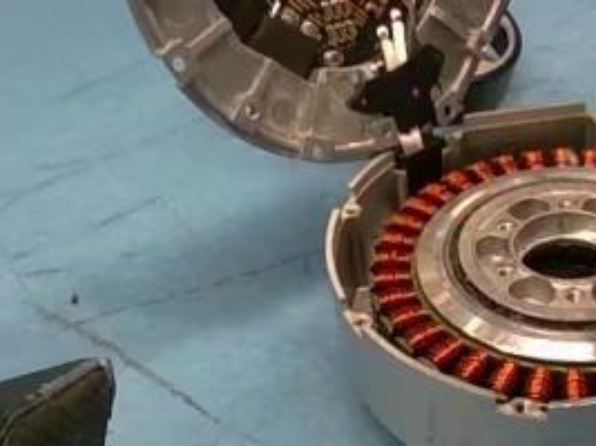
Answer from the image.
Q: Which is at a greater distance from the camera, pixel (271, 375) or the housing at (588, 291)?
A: Pixel (271, 375).
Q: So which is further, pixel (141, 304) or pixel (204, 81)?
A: Pixel (141, 304).
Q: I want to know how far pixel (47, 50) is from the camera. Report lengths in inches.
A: 14.0 inches.
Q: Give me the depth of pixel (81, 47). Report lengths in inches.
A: 13.8 inches.
